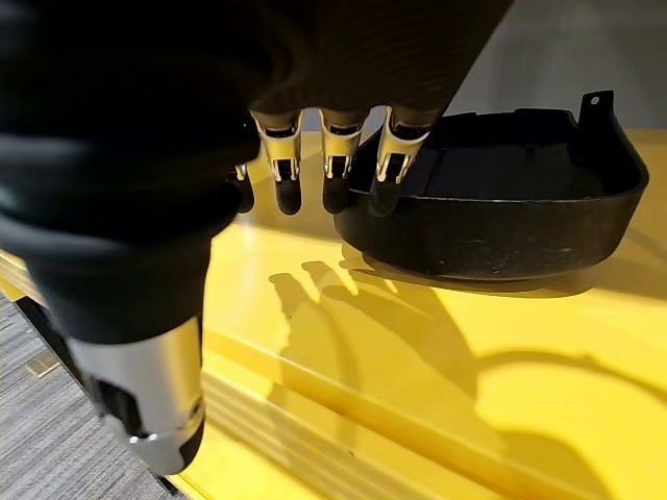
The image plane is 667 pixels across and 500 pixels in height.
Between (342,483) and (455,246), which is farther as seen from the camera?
(455,246)

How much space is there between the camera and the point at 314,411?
133 mm

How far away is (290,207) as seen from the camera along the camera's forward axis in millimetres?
172

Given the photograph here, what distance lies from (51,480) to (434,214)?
103.5 cm

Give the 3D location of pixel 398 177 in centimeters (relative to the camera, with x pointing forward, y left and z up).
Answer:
(14.1, -3.5, 3.8)

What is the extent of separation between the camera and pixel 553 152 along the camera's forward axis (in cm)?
33.6

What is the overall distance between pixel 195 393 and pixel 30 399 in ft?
3.926

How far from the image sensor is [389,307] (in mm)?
181

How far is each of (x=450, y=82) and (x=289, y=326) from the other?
132mm

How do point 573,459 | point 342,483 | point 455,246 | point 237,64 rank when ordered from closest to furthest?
point 237,64 → point 573,459 → point 342,483 → point 455,246

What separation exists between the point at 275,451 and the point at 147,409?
10.1cm

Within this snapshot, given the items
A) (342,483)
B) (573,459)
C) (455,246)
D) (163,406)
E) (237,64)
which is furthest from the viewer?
(455,246)

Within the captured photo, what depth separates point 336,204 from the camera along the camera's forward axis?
182 millimetres

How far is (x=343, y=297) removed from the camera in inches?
7.62

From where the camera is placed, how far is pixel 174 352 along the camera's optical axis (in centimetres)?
6.8

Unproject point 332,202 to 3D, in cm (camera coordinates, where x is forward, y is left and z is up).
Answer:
(18.0, -0.8, 3.5)

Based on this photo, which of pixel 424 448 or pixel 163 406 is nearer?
pixel 163 406

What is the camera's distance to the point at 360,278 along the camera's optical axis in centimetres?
20.9

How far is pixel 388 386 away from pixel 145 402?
3.74 inches

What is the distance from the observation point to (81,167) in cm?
4.4

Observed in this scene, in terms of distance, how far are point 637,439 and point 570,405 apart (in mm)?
19

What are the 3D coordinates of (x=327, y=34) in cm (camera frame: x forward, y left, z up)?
(5.9, -0.2, 4.1)

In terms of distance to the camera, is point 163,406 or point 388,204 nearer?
point 163,406
